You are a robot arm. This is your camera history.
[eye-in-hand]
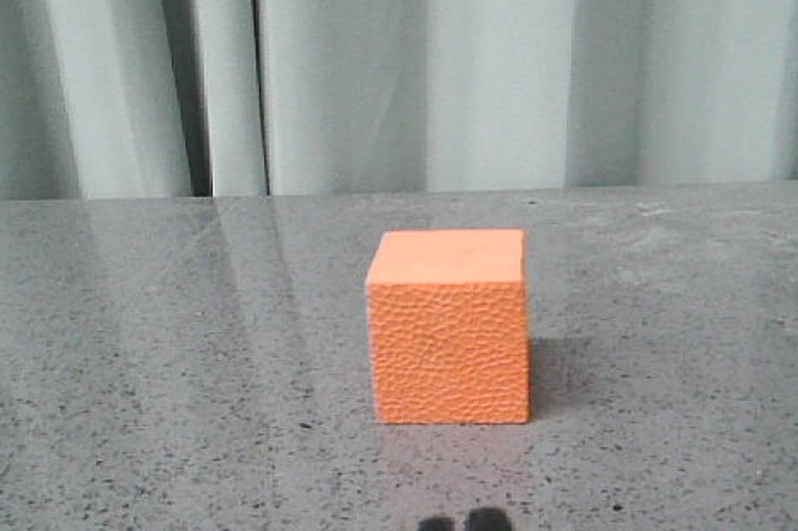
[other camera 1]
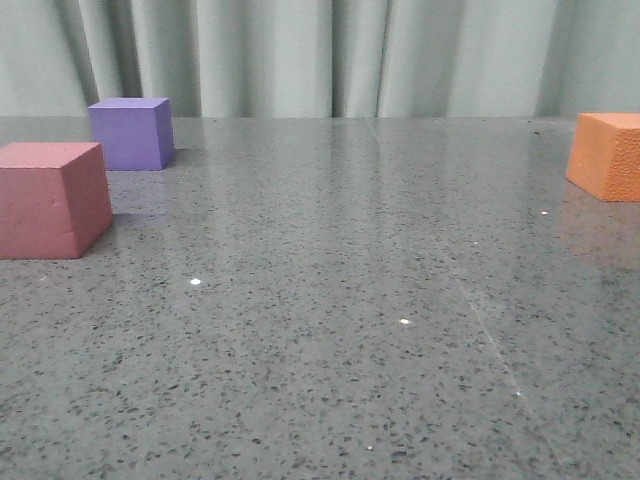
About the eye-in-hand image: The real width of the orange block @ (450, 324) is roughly 5.9 centimetres.
